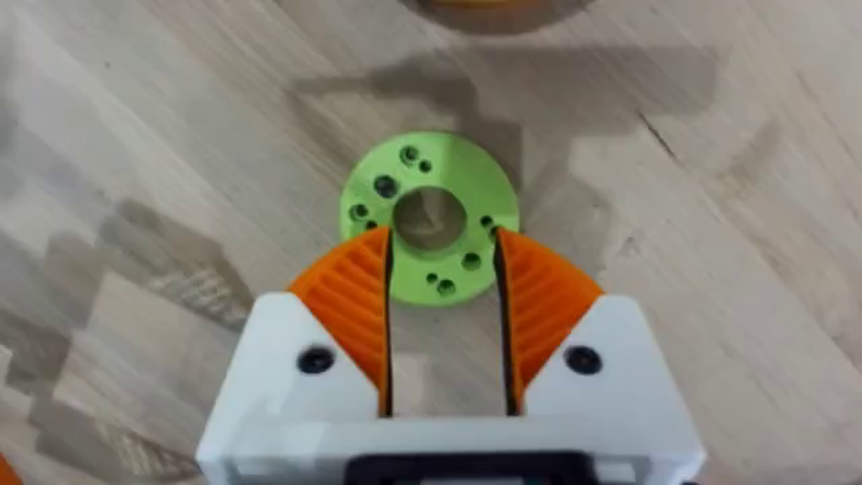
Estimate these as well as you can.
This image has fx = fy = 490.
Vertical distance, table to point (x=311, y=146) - 0 millimetres
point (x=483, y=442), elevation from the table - 182 millimetres
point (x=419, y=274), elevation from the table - 20 millimetres
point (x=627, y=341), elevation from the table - 158 millimetres
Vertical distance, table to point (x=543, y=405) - 173 millimetres
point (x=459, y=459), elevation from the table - 185 millimetres
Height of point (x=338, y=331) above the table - 151 millimetres
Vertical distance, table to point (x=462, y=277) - 20 millimetres
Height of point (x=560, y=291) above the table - 139 millimetres
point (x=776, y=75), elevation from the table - 0 millimetres
